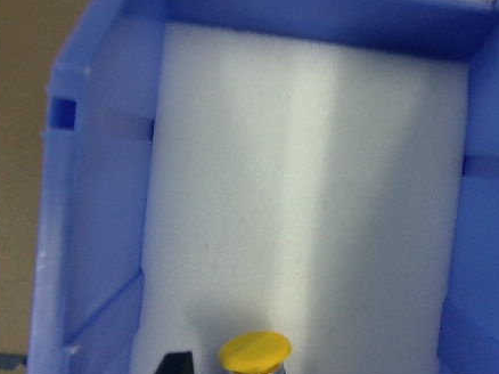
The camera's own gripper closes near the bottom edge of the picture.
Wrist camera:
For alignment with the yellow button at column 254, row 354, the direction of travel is left.
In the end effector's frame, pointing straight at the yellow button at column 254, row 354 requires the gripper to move down.
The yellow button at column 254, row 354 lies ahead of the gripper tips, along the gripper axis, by 4.3in.
